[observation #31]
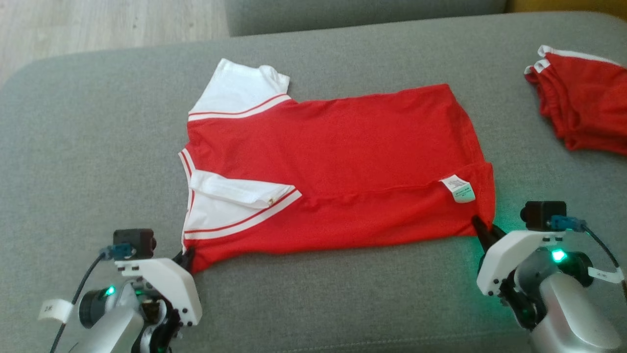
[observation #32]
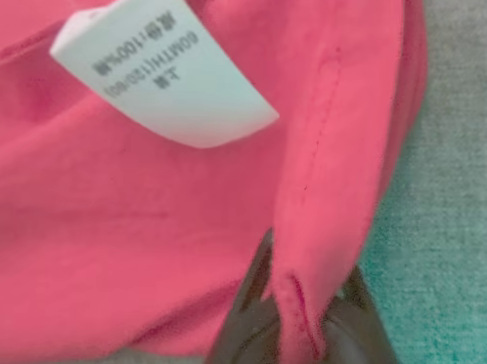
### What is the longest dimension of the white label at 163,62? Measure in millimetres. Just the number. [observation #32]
35

